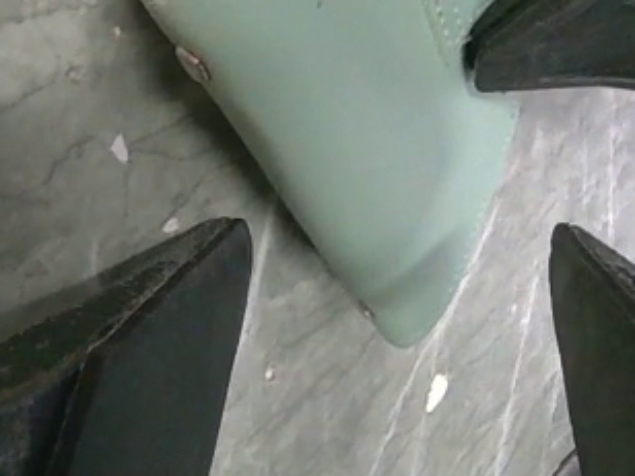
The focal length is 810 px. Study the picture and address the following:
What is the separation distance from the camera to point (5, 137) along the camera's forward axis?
120 mm

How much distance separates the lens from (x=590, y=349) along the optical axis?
11.9 centimetres

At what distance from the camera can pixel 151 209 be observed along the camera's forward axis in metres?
0.14

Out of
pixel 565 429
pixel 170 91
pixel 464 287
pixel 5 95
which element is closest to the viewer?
pixel 5 95

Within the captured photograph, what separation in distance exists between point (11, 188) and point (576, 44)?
4.39 inches

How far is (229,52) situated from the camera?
0.12 metres

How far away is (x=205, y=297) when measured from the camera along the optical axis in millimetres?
130

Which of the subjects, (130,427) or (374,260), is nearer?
(130,427)

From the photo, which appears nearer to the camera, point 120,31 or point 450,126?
point 120,31

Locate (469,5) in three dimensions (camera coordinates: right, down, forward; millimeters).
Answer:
(32, -49, 166)

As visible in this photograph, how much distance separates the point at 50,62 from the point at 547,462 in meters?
0.24

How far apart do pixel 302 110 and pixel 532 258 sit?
14.5 centimetres

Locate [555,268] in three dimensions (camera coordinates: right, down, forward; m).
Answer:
(0.044, 0.006, 0.149)

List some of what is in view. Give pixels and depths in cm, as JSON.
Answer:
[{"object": "card holder", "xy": [332, 38], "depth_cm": 13.1}]

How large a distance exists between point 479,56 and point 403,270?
48mm

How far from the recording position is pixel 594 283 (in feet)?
0.38

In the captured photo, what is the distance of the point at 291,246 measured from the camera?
6.67 inches

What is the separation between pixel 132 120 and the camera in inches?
5.30
